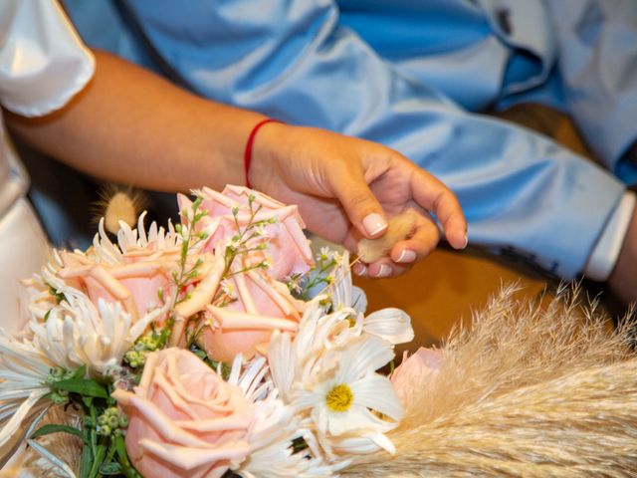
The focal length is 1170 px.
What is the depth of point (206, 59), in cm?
114.9
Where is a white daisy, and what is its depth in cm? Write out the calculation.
Pixel: (337, 380)
Edge pixels: (304, 315), (373, 450)
Apparent size = sqrt((373 - 304)**2 + (450 - 315)**2) = 152 px
True size ~ 7.8 cm
Depth = focal length * true size / apparent size = 1170 * 7.8 / 152 = 60.0 cm
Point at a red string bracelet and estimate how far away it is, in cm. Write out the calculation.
Pixel: (250, 145)
Edge pixels: (246, 186), (267, 118)
Apparent size = sqrt((267 - 246)**2 + (186 - 118)**2) = 71 px
True size ~ 5.7 cm
Depth = focal length * true size / apparent size = 1170 * 5.7 / 71 = 93.9 cm
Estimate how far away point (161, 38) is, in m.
1.144
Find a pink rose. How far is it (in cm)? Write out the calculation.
Pixel: (277, 232)
Edge pixels: (180, 195), (311, 255)
Apparent size = sqrt((311 - 180)**2 + (255 - 195)**2) = 144 px
True size ~ 8.1 cm
Depth = focal length * true size / apparent size = 1170 * 8.1 / 144 = 65.8 cm
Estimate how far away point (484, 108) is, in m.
1.285
